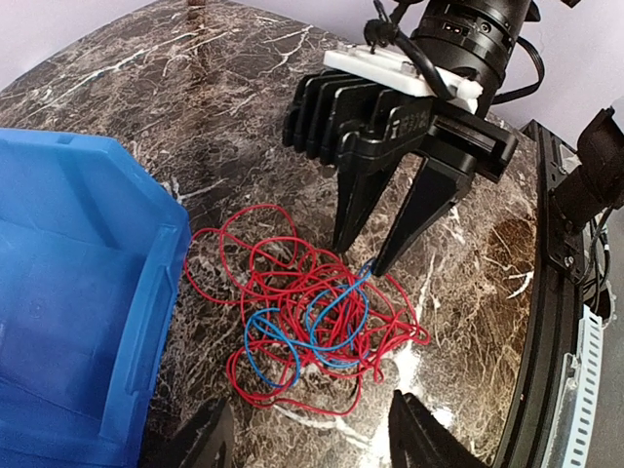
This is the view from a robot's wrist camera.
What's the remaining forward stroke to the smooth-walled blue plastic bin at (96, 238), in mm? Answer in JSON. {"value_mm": 135}
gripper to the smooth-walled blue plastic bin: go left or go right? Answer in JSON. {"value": "left"}
